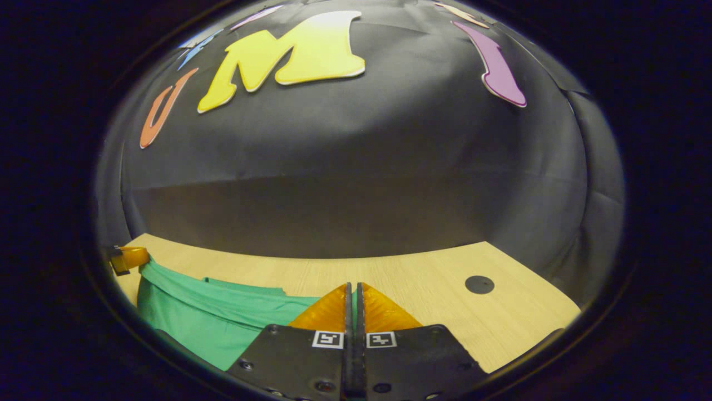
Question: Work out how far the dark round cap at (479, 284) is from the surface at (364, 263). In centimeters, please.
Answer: 21.7 centimeters.

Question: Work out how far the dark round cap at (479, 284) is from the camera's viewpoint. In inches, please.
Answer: 8.4 inches.

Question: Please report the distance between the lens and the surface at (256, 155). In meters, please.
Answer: 0.229 meters.

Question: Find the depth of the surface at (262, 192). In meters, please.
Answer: 0.252 meters.

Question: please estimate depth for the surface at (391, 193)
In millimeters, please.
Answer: 269 millimeters.

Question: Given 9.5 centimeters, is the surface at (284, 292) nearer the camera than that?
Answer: No.

